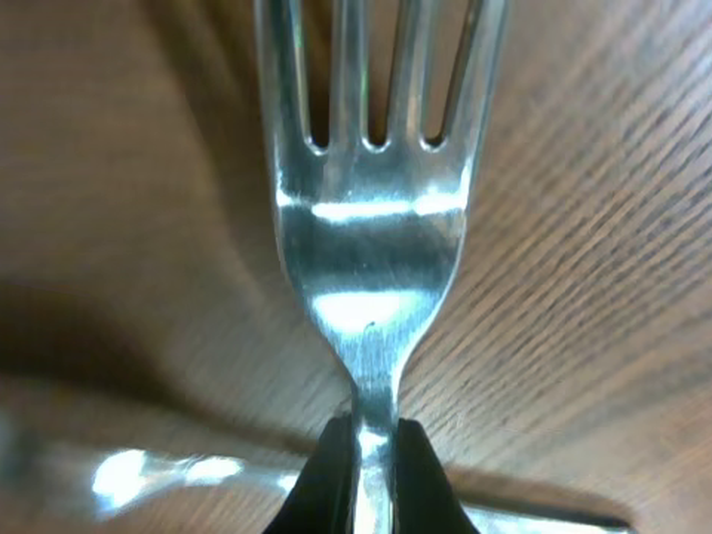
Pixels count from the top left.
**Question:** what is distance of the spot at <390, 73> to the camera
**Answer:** Maybe 3in.

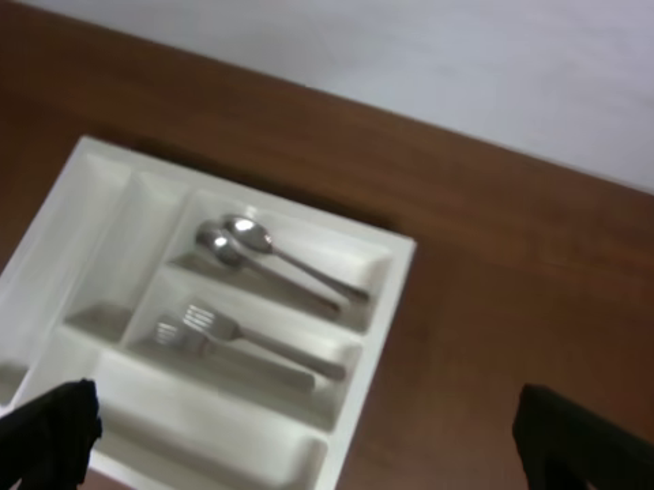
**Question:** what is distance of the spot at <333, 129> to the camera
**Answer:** Maybe 23in.

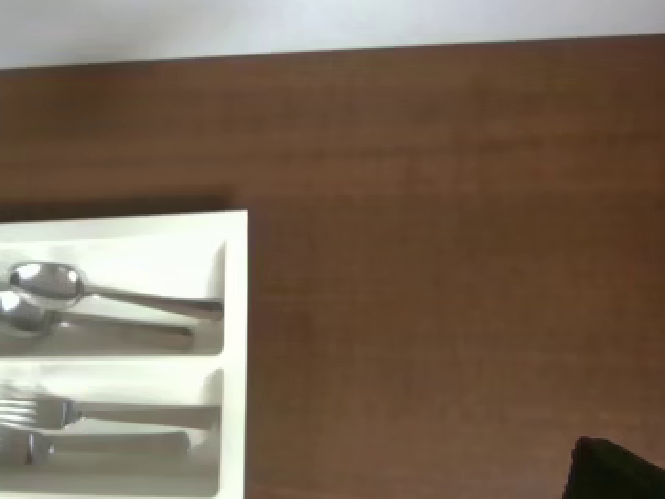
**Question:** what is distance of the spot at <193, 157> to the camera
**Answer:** Maybe 22in.

